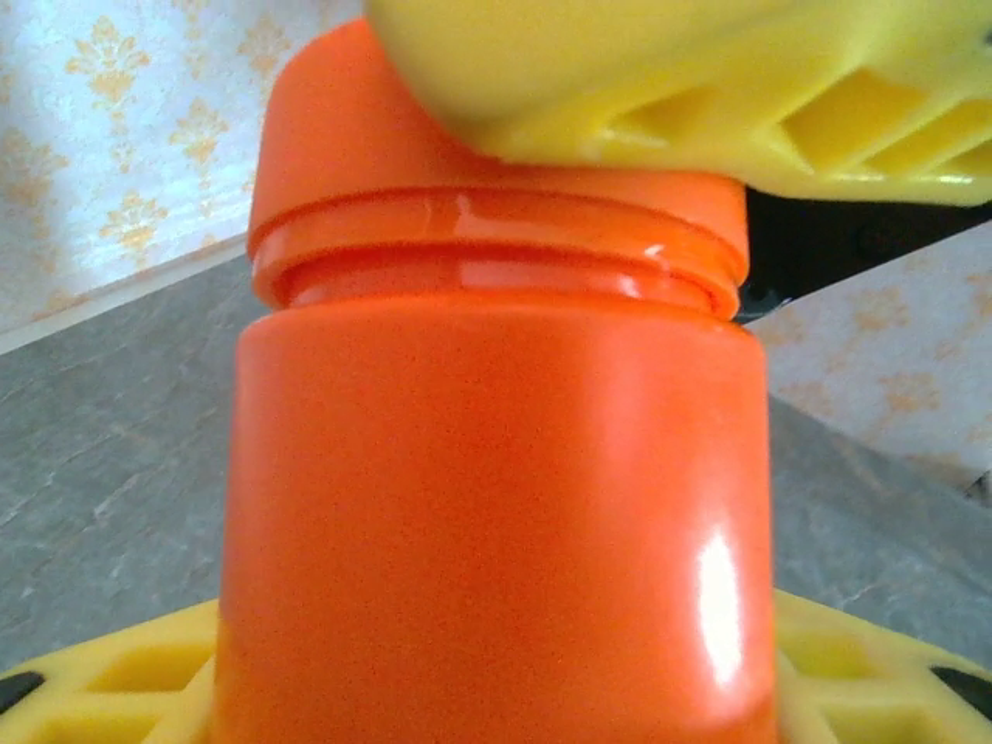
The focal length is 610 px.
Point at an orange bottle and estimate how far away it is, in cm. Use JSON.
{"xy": [498, 535], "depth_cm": 4.8}
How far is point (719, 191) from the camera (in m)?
0.054
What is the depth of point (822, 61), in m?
0.036
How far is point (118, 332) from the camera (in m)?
0.454
